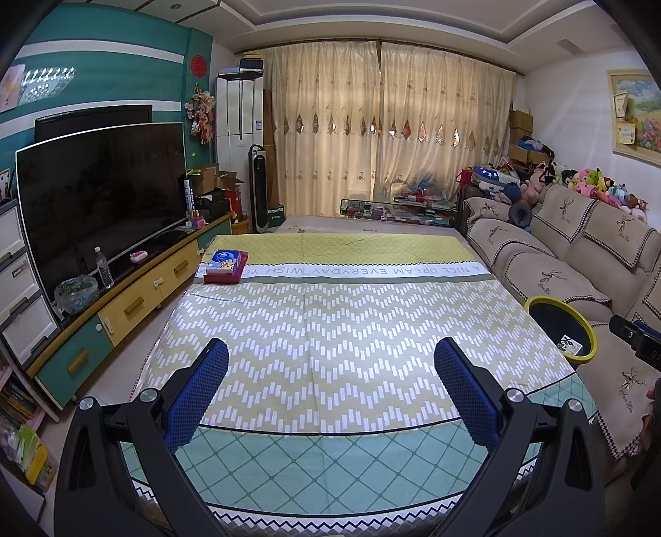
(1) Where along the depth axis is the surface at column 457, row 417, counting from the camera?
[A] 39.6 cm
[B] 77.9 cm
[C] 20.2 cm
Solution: [C] 20.2 cm
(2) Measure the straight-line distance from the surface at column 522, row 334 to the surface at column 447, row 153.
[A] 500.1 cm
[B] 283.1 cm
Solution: [B] 283.1 cm
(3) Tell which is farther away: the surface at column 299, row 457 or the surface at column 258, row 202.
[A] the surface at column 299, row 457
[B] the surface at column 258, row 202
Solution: [B] the surface at column 258, row 202
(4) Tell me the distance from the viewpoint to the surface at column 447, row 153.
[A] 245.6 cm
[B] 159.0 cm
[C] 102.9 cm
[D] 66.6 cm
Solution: [A] 245.6 cm
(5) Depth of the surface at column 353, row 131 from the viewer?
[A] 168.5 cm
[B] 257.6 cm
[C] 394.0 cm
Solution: [B] 257.6 cm
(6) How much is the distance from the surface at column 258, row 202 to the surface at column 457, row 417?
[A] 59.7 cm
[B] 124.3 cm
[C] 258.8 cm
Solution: [C] 258.8 cm
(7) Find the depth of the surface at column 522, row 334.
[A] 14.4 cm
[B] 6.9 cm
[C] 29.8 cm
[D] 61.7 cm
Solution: [C] 29.8 cm
